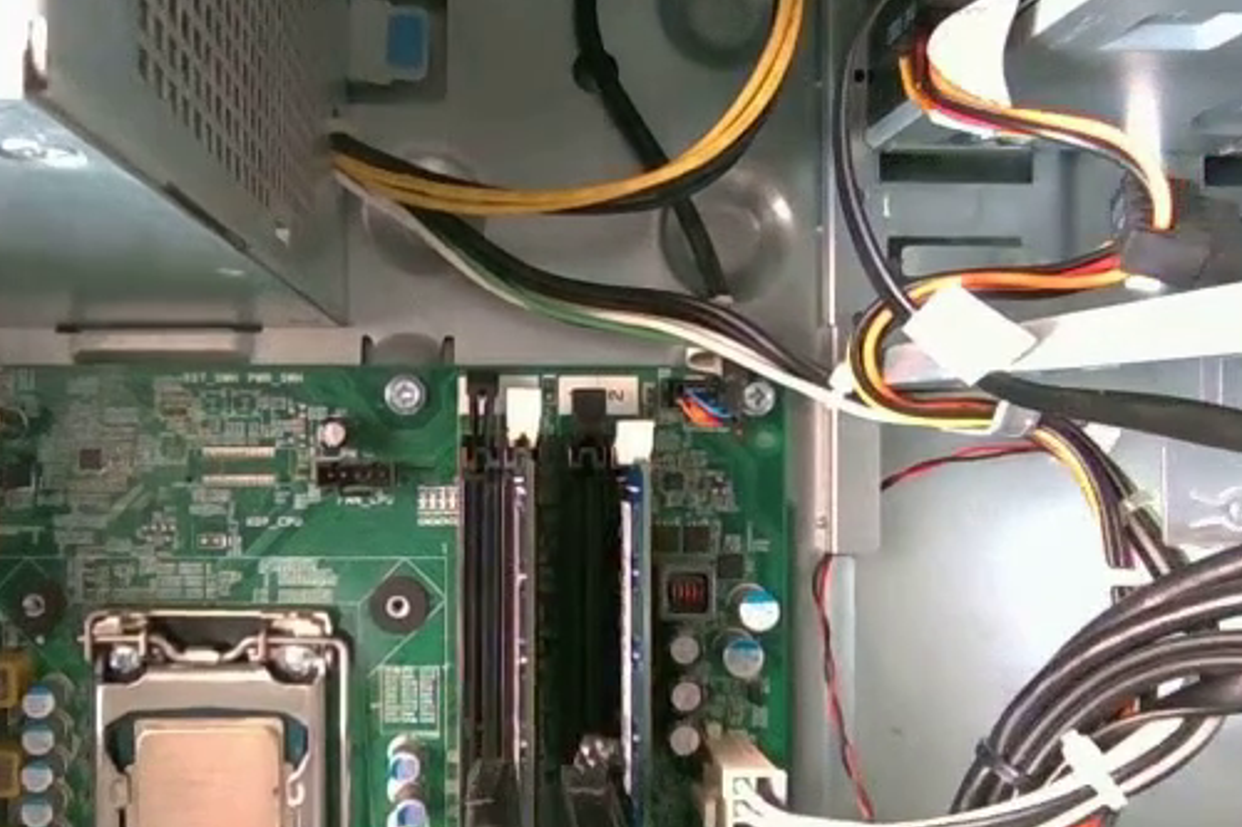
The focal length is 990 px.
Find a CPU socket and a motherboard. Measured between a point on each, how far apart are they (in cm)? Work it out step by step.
CPU socket: at (212, 778), depth ~ 19.6 cm
Motherboard: at (78, 649), depth ~ 20.0 cm
Gap across the image ~ 3.8 cm
Depth gap = 20.0 - 19.6 = 0.4 cm
Straight-line distance = sqrt(gap across the image**2 + depth gap**2) = sqrt(3.8**2 + 0.4**2) = 3.8 cm
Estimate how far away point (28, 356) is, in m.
0.206
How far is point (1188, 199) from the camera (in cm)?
13.2
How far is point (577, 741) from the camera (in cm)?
19.0
